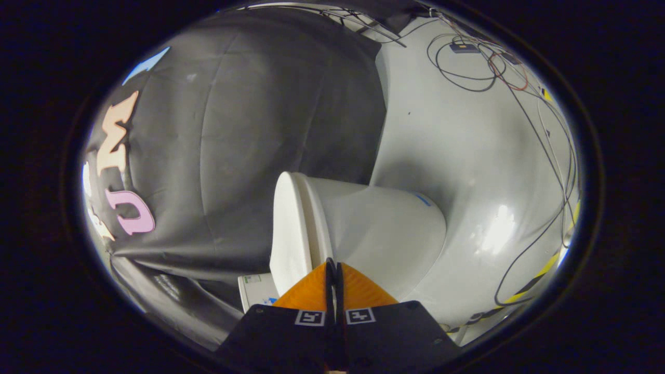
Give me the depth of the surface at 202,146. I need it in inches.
12.7 in, roughly.
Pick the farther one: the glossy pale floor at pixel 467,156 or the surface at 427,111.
The surface at 427,111 is farther.
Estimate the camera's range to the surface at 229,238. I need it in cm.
Estimated at 46.2 cm.
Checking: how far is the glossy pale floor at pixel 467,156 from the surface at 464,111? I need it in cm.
Roughly 9.8 cm.
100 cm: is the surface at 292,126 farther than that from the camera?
no
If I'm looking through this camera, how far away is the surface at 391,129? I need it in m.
The depth is 0.408 m.
